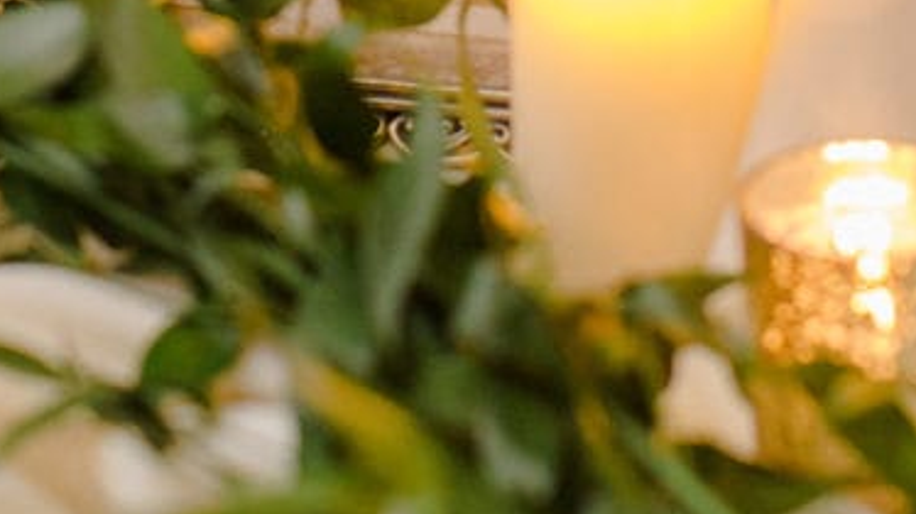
How far away from the viewer does the gold votive holder at pixel column 868, row 280 sit?
About 37.8 in from the camera.

In this picture, how far from the camera is point column 469, row 375?
I'd estimate 34.6 in.

If I drew a straight line from point column 794, row 211 to the gold votive holder at pixel column 868, row 280, how long would it be?
Best guess: 1.4 in.

Point column 794, row 211 — depth?
Its depth is about 39.0 in.

Less than 30 in from the camera: is that where point column 880, row 316 is?
no

